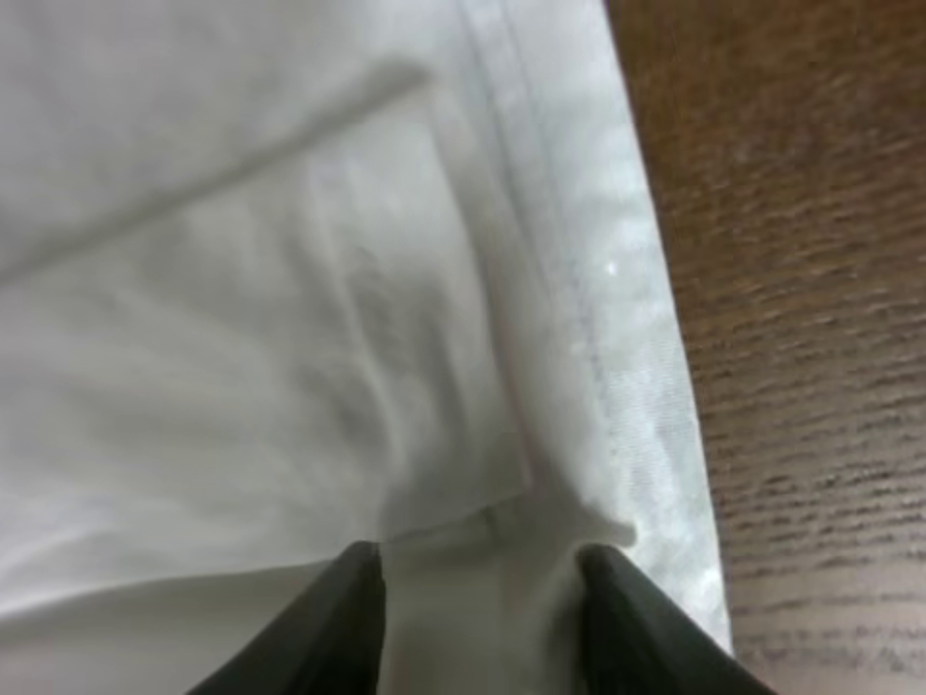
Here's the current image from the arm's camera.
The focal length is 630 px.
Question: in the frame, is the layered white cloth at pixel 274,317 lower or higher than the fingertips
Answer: higher

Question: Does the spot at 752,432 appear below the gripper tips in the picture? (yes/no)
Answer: no

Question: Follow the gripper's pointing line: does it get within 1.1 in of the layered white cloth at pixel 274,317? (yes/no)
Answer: no

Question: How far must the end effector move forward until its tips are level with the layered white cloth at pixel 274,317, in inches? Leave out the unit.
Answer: 1.1

